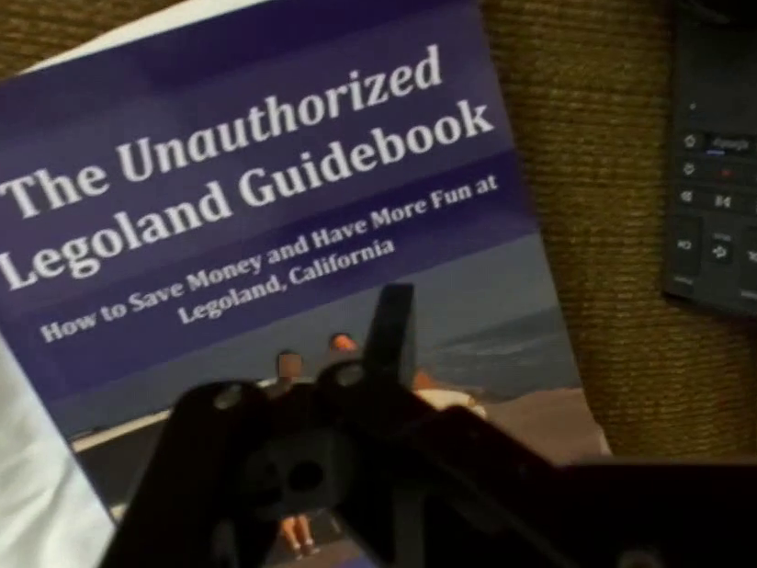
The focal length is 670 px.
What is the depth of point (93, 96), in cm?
17.6
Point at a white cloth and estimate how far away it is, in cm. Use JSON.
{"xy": [6, 488], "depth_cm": 20.4}
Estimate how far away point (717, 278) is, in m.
0.224
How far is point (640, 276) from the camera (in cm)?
24.5
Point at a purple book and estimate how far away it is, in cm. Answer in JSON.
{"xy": [186, 189], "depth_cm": 18.7}
